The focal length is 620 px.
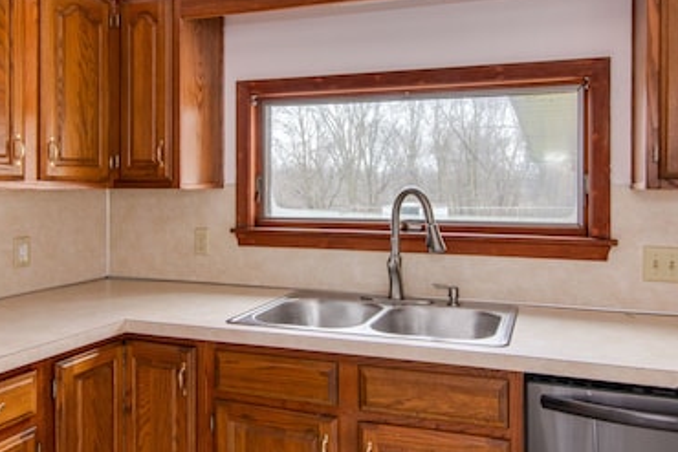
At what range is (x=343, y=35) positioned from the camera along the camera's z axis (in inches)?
95.8

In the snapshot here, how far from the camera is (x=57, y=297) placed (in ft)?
7.77

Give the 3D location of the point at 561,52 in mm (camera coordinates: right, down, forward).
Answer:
(771, -605, 2158)

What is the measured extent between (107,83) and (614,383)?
199 centimetres

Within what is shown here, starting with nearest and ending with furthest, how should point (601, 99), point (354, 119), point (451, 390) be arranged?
point (451, 390) → point (601, 99) → point (354, 119)

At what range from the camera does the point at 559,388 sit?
5.29ft

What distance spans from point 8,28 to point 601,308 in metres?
2.16

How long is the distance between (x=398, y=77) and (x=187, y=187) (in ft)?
2.99

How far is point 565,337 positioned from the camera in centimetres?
180

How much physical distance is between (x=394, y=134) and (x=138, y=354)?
4.09ft

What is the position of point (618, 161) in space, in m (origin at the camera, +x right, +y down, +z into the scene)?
(0.94, -0.22, 2.12)

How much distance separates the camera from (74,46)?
2.21 m

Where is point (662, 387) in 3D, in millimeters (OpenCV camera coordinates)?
(771, 383, 1520)

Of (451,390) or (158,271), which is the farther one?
(158,271)

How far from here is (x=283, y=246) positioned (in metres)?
2.55

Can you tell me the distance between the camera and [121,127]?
94.5 inches

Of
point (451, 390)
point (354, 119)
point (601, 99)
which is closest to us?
point (451, 390)

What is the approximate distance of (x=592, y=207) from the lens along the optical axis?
217 centimetres

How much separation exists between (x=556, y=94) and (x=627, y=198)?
0.44m

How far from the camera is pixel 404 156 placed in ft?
8.07

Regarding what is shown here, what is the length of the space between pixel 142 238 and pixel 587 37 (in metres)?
1.98

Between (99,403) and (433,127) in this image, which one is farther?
(433,127)
